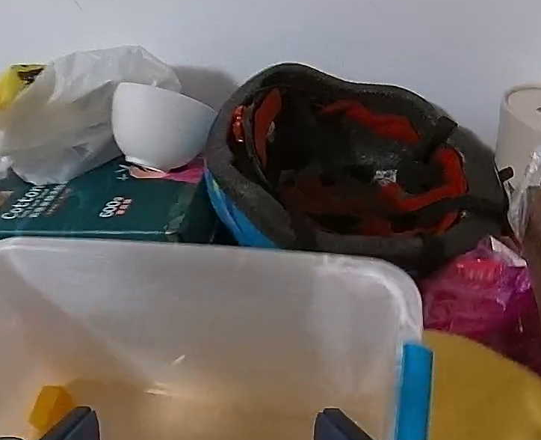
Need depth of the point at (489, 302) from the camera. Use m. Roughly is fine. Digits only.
0.35

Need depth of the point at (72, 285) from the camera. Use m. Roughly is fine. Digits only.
0.34

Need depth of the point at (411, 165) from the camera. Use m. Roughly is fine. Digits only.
0.53

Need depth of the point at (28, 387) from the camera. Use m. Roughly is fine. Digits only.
0.36

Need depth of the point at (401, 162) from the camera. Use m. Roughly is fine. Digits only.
0.54

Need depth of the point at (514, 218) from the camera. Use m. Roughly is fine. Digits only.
0.36

